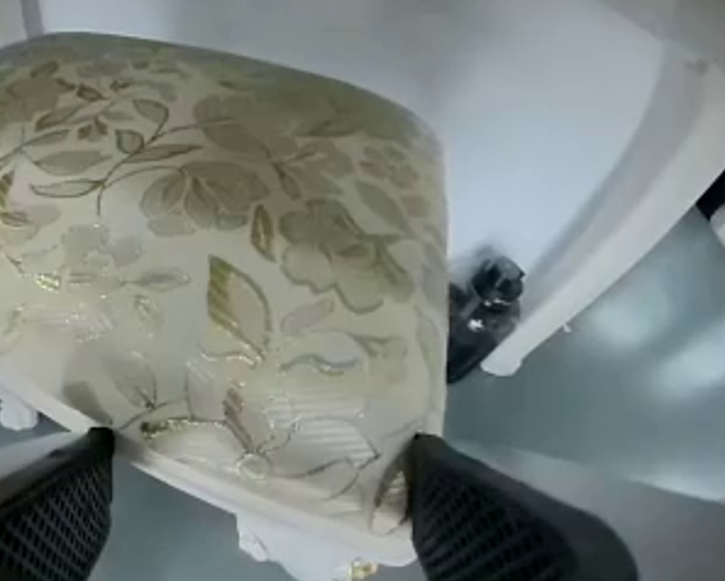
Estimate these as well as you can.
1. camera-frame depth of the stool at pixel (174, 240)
Roughly 0.085 m.
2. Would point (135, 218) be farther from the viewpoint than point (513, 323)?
No.
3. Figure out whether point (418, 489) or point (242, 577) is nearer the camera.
Closer: point (418, 489)
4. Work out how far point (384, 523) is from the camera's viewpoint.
Its depth is about 0.085 m.
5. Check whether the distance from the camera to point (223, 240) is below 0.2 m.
Yes.
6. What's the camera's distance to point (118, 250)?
Somewhere near 0.079 m.
